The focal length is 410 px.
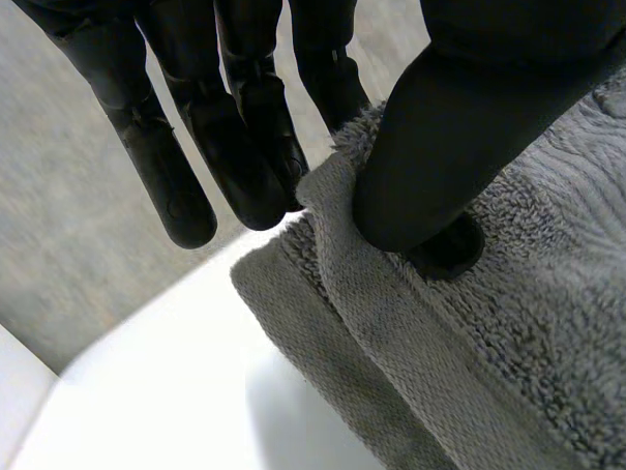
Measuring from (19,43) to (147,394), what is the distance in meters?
0.405

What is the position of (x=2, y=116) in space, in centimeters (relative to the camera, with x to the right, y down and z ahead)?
(-34.5, -13.2, 44.2)

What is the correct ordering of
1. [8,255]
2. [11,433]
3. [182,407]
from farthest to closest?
[8,255], [11,433], [182,407]

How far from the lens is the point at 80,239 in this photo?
19.33 inches

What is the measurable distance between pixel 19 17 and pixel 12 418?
1.373 feet

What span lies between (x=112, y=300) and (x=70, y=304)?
0.048 metres

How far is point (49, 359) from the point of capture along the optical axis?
502 mm

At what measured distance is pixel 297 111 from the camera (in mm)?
543

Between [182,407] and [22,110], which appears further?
[22,110]

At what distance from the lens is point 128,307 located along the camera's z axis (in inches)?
20.64

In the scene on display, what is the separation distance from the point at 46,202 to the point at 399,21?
1.693 ft

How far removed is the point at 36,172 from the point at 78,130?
0.221 ft

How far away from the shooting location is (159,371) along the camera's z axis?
32.2 centimetres

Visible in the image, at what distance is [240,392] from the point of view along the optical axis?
0.234 metres

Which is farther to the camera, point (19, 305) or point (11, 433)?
point (19, 305)

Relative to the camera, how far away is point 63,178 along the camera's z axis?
0.473 meters

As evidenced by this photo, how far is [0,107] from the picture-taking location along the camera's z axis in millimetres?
440

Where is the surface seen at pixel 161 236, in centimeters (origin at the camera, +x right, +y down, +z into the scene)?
(-19.5, 0.2, 52.0)

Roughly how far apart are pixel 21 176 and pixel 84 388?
253mm

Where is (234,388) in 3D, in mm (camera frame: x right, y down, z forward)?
(-47, 92, 242)

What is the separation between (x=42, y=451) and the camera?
1.098ft

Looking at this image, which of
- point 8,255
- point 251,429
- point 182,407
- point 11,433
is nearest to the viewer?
point 251,429
